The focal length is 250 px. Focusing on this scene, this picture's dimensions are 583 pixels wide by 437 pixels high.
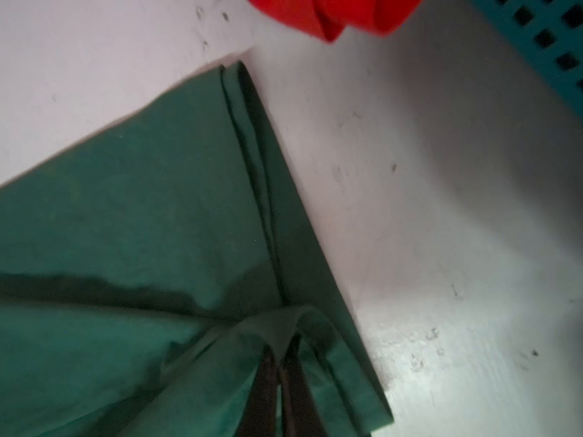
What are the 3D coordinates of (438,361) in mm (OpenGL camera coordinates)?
(68, -62, -119)

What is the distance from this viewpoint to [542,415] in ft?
0.375

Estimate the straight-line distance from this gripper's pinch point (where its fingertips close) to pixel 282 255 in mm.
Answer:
43

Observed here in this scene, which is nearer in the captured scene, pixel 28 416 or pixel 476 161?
pixel 476 161

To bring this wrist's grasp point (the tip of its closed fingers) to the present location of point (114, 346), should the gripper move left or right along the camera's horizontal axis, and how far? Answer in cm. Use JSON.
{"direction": "left", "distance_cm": 8.9}

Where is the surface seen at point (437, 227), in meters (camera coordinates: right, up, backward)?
(0.066, -0.004, -0.116)

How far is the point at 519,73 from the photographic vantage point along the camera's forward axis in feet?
0.360

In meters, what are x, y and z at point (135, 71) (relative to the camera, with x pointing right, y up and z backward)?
(-0.088, 0.077, -0.132)

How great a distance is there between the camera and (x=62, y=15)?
0.453ft

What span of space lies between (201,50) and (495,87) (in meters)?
0.140

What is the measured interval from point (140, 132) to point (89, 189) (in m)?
0.043

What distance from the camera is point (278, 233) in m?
0.122

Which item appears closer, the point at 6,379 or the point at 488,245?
the point at 488,245

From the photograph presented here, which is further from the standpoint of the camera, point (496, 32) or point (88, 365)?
point (88, 365)

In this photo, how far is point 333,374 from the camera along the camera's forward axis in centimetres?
12.0

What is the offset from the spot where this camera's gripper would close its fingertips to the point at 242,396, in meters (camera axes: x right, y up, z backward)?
(-0.017, -0.030, -0.023)

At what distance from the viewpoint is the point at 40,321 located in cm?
12.9

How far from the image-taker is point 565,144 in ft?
0.357

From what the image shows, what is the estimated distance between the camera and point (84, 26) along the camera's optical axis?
5.36 inches

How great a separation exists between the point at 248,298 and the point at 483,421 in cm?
12.0

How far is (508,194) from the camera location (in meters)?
0.112

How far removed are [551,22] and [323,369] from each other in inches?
5.89

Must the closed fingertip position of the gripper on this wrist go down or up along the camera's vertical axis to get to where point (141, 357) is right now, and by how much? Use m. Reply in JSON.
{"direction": "down", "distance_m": 0.020}

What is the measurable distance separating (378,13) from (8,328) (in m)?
0.226

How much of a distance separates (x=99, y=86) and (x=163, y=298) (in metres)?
0.120
